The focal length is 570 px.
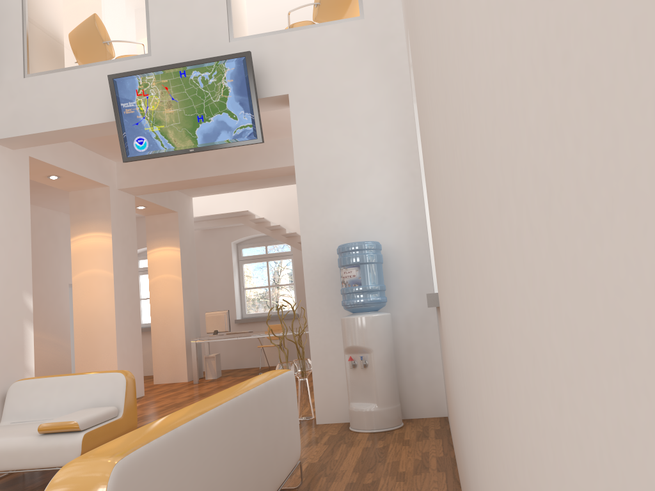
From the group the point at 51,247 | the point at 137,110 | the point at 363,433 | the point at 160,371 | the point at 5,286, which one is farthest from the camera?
the point at 51,247

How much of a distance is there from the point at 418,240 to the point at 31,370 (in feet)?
14.1

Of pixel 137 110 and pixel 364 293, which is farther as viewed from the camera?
pixel 137 110

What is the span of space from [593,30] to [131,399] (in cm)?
438

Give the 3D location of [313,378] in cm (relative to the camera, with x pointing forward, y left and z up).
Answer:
(495, 12, -116)

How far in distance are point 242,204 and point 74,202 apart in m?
4.34

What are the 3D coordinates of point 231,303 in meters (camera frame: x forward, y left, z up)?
(11.81, 2.00, -1.21)

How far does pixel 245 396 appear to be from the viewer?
2.22 m

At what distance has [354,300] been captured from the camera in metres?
4.53

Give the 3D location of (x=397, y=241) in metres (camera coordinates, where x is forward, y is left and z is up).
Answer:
(4.95, -0.61, 0.04)

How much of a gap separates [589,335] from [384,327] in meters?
4.31

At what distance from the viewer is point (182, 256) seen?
10.2 metres

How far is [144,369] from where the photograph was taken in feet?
39.3

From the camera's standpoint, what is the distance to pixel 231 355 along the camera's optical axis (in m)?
11.7

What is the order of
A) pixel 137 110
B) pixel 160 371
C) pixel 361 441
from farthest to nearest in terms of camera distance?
pixel 160 371
pixel 137 110
pixel 361 441

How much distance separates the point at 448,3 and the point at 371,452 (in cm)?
345

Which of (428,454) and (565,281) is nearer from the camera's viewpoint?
(565,281)

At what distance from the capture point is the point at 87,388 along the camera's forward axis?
4091mm

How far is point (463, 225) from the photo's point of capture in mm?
890

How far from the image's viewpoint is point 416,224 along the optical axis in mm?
4936

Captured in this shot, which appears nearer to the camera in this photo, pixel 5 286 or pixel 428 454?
pixel 428 454

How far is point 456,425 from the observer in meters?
2.52

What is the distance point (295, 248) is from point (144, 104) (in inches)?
261
